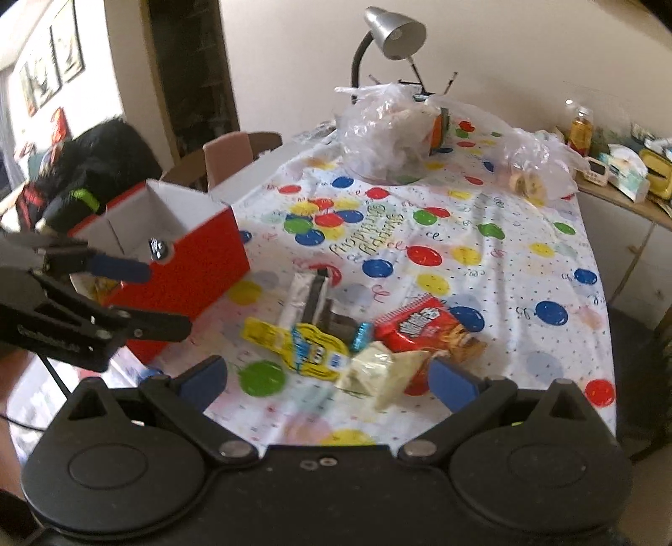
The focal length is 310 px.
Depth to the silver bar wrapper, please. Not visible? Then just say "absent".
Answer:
15 inches
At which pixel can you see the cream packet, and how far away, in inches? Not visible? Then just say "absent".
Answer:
380,368, 10 inches
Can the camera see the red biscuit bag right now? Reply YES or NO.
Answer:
YES
